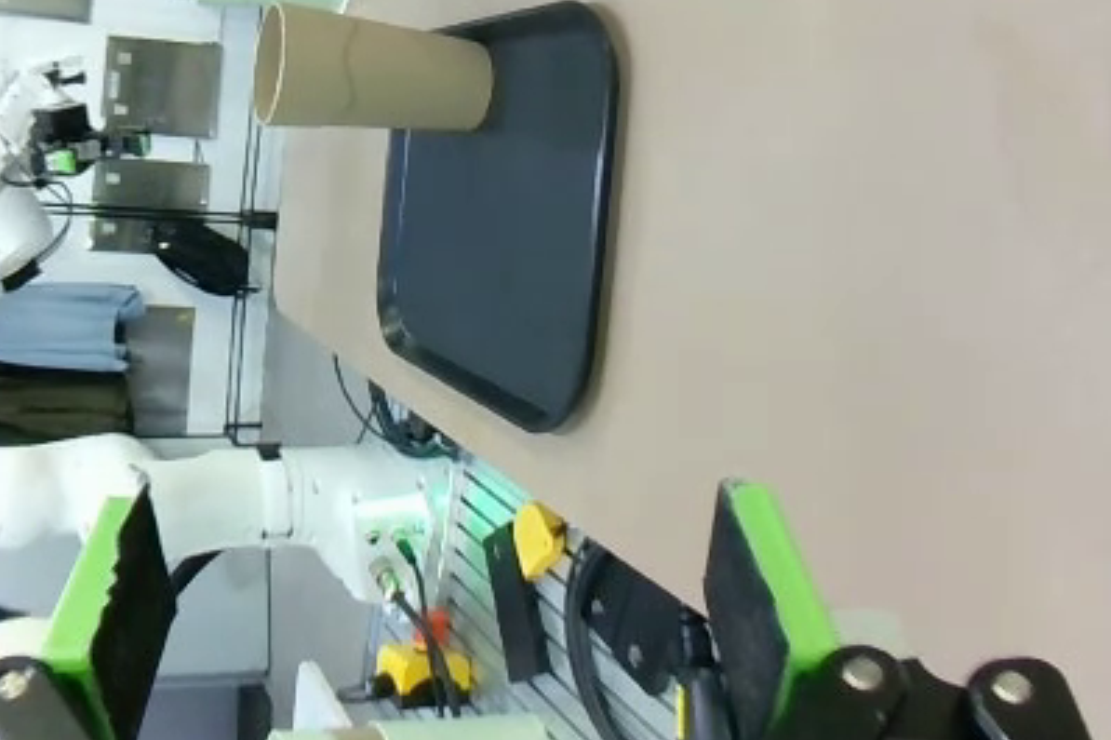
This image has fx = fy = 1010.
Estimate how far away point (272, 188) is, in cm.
453.6
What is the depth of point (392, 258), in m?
0.87
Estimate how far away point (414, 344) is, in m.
0.82
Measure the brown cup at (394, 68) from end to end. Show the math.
Real span ≈ 16.9 cm
Opposite edges: (255, 64), (492, 72)
Span in the image = √((492 − 255)² + (72 − 64)²) = 237 px
